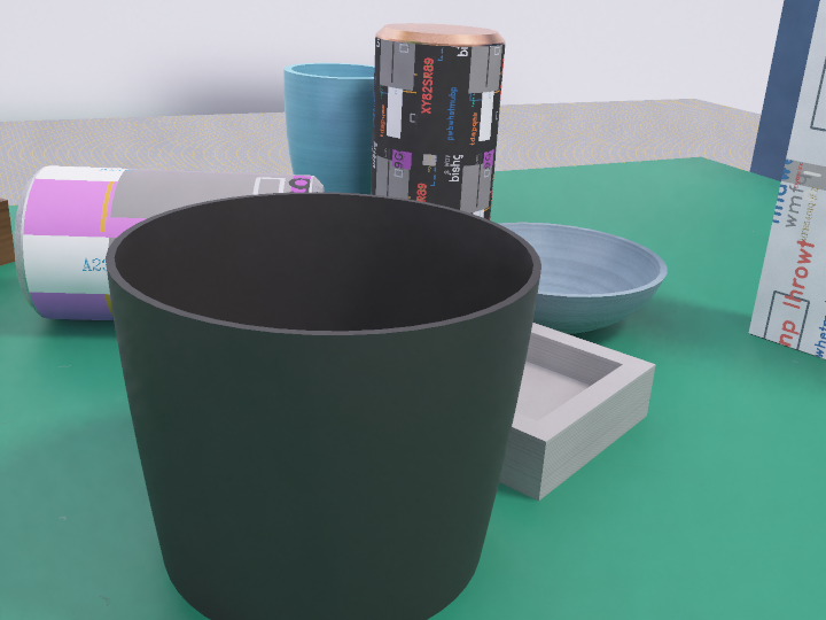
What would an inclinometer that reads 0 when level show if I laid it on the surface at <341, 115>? 88 degrees
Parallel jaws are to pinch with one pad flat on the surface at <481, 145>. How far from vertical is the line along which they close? 90 degrees
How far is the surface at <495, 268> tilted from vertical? 3 degrees
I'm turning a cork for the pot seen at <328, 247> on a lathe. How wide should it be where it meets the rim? 104 millimeters
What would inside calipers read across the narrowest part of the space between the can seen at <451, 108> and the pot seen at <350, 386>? 166 millimeters
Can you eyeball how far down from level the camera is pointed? 23 degrees
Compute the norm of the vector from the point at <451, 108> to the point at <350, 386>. 274 millimeters
